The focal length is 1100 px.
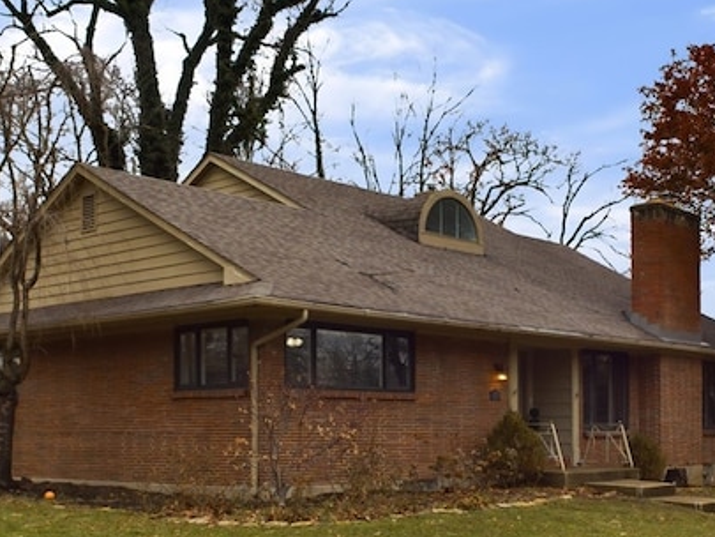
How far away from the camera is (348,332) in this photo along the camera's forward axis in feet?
55.1

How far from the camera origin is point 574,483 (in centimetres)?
1893

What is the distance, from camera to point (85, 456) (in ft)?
61.0

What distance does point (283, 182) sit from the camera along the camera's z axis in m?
23.2

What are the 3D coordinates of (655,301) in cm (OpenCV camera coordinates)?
(638, 70, 2376)

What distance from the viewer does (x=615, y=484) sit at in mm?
18908

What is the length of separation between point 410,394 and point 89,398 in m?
5.55

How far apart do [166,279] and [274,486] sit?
3940 mm

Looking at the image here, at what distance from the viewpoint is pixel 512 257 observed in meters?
25.7

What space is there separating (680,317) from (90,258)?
41.8 ft

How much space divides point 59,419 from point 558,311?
9.58 metres

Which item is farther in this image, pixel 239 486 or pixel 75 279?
pixel 75 279

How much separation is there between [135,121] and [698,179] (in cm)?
1573

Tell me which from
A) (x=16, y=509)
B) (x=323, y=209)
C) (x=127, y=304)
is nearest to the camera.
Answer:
(x=16, y=509)

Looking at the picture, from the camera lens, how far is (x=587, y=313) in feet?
73.4

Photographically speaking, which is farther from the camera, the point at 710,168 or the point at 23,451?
the point at 710,168

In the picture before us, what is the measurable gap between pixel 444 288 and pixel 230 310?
5.06 meters

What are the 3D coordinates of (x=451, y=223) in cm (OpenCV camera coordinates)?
(199, -95, 2369)

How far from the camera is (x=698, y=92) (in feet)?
84.0

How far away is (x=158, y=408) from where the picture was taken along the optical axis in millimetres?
17145

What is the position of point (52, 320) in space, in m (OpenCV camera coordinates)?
(-5.09, 0.87, 18.30)

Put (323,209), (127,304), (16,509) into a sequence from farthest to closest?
(323,209) > (127,304) > (16,509)

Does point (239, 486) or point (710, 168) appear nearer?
point (239, 486)
